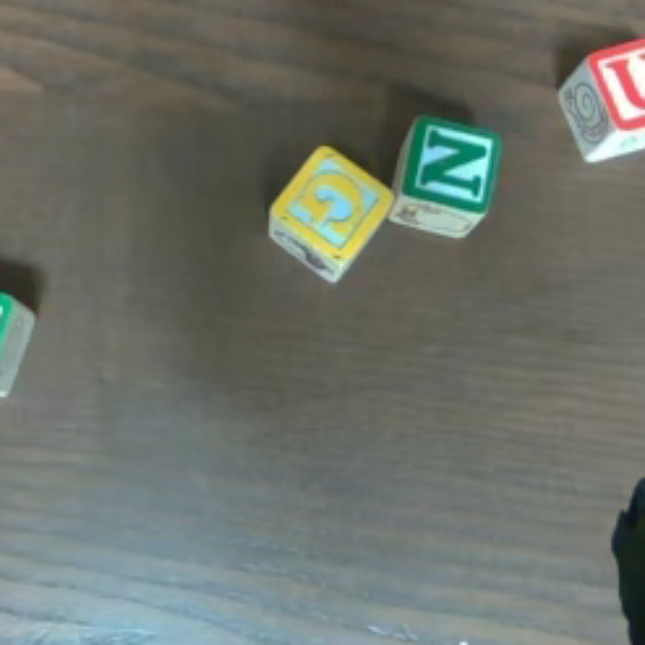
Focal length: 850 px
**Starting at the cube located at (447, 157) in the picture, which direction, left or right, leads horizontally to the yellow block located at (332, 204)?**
left

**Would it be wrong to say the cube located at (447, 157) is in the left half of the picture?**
yes

